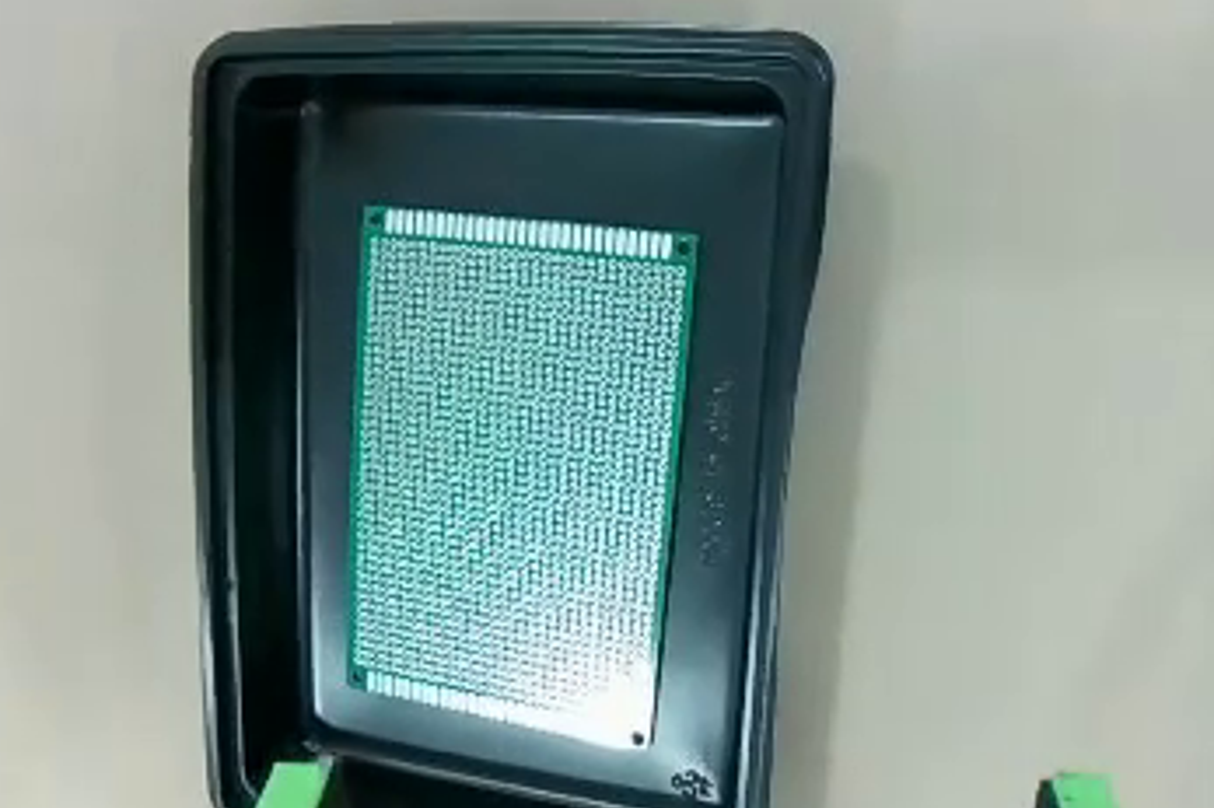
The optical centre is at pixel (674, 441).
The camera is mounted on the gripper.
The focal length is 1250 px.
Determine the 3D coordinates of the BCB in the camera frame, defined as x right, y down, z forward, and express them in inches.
(-1.4, 0.2, 11.2)

